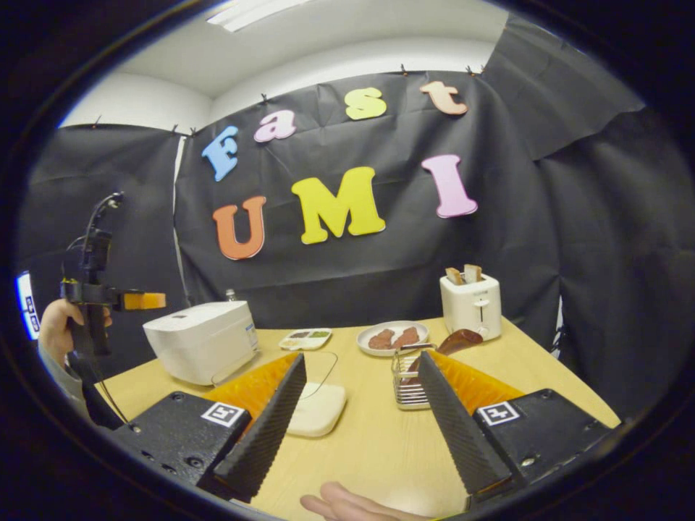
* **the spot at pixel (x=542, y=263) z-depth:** 28.8 inches
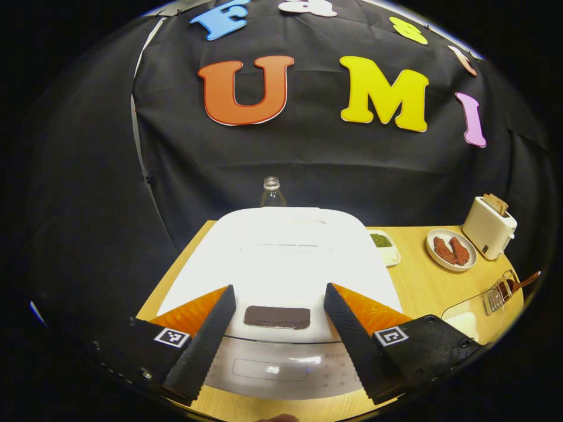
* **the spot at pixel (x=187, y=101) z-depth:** 19.3 inches
